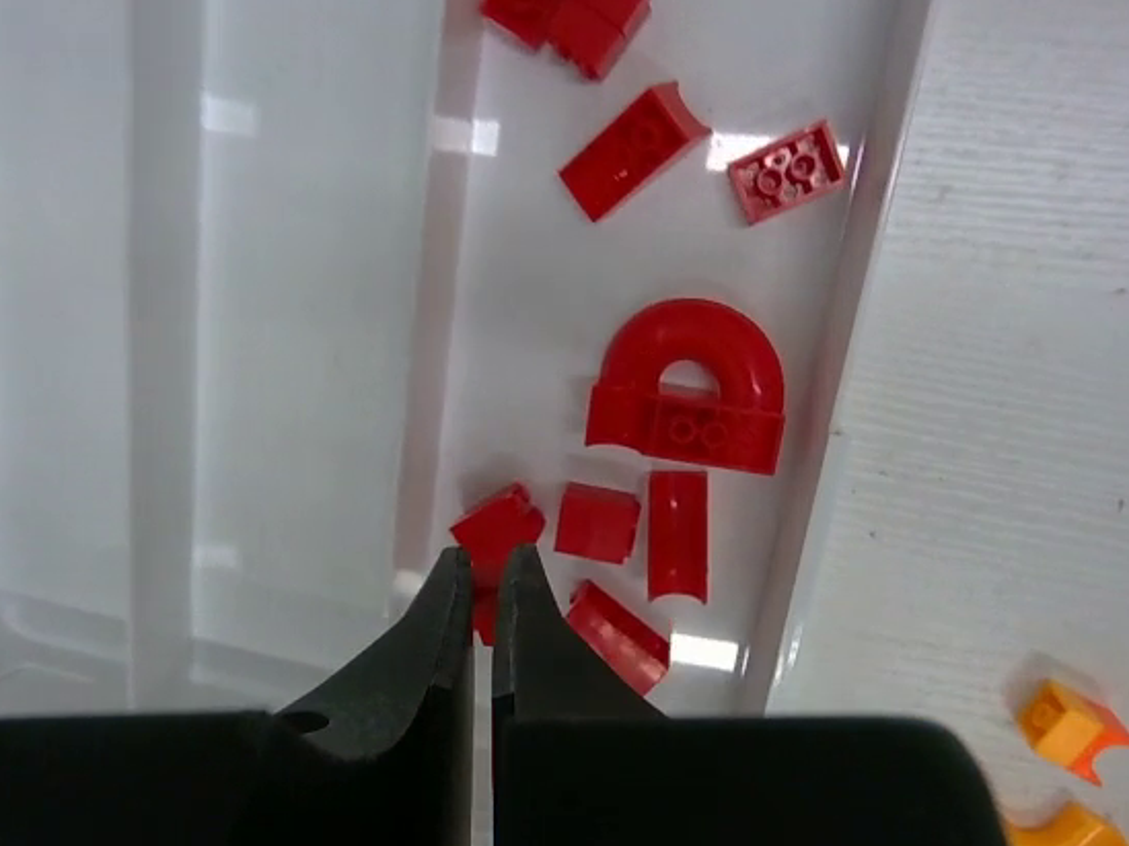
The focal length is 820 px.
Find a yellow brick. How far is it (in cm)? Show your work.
Location: (1058, 721)
Edges: (1035, 748), (1080, 697)
Apparent size = sqrt((1080 - 1035)**2 + (748 - 697)**2) = 68 px
Physical size ~ 1.8 cm
Distance from the camera = focal length * physical size / apparent size = 820 * 1.8 / 68 = 21.7 cm
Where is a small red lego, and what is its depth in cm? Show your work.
Location: (654, 132)
Edges: (573, 194), (683, 107)
Apparent size = sqrt((683 - 573)**2 + (194 - 107)**2) = 140 px
Physical size ~ 3.3 cm
Distance from the camera = focal length * physical size / apparent size = 820 * 3.3 / 140 = 19.3 cm
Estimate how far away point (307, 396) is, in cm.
24.3
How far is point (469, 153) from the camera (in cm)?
21.4
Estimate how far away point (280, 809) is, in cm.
3.6
